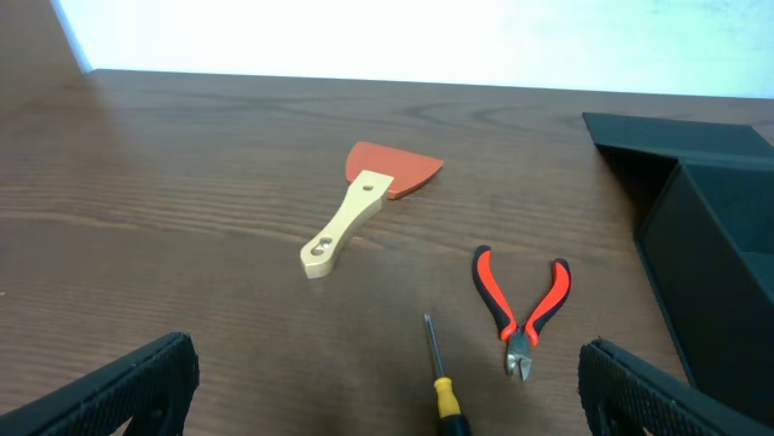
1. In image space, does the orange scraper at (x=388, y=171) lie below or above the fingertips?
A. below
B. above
B.
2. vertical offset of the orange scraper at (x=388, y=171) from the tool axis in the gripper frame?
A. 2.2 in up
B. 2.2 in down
B.
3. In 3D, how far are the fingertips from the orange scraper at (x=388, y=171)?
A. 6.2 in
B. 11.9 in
B.
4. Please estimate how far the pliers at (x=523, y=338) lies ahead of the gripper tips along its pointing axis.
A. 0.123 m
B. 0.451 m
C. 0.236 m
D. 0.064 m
A.
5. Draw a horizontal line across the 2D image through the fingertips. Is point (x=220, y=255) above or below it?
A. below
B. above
B.
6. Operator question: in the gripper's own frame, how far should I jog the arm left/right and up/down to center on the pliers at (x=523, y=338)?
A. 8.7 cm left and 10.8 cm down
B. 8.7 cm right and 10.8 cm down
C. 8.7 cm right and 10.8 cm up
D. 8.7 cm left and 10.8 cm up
B.
